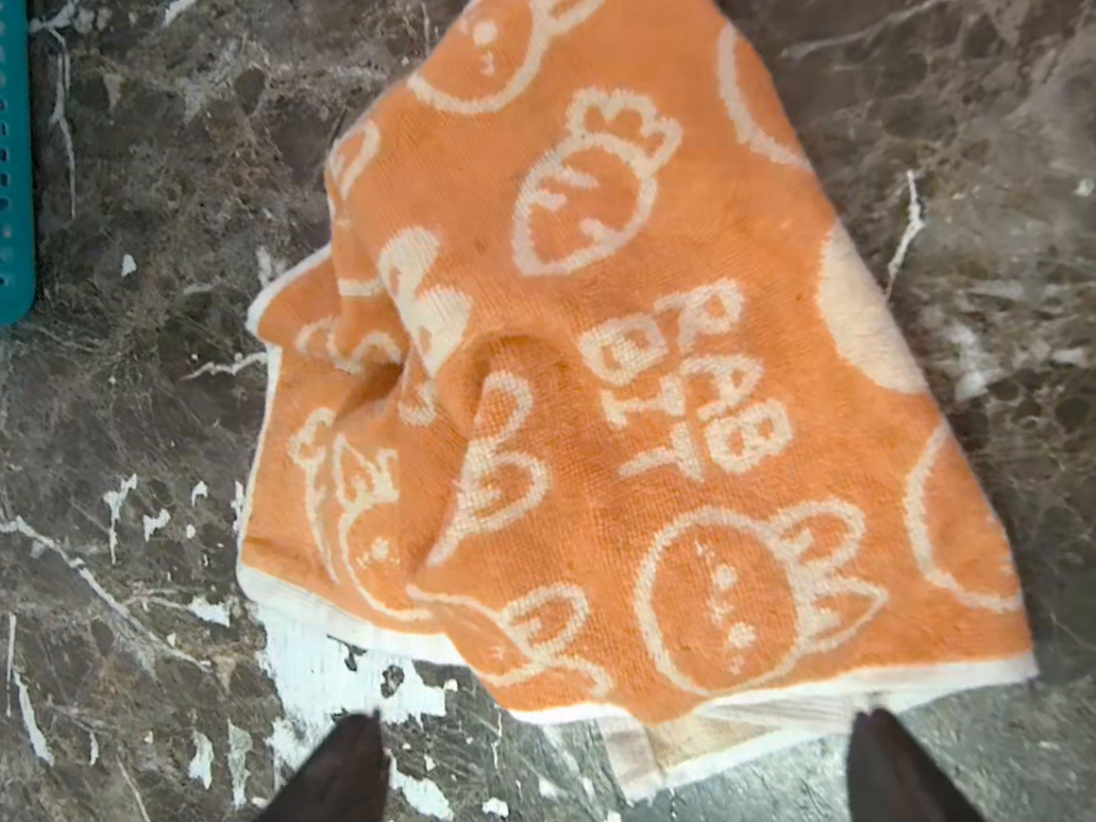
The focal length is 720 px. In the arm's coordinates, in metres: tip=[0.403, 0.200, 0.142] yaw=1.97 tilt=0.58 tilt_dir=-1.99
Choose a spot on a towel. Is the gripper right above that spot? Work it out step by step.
Towel: at (623, 345)
Spot straight below the gripper: (769, 518)
Offset right in the picture: about -0.036 m
Offset up in the picture: about 0.045 m
Picture right, in the arm's axes = (cos(yaw), sin(yaw)) = (cos(1.97), sin(1.97)) = (-0.389, 0.921)
Picture up, in the arm's axes = (-sin(yaw), cos(yaw)) = (-0.921, -0.389)
Move = offset right * picture right + offset up * picture up = -0.036 * (-0.389, 0.921) + 0.045 * (-0.921, -0.389) = (-0.027, -0.051) m
Target = tip + move = (0.403, 0.200) + (-0.027, -0.051) = (0.376, 0.149) m
Distance to move = sqrt((-0.027)^2 + (-0.051)^2) = 0.058 m
Lined up (within 0.02 m)? 0.058 >= 0.02, so no
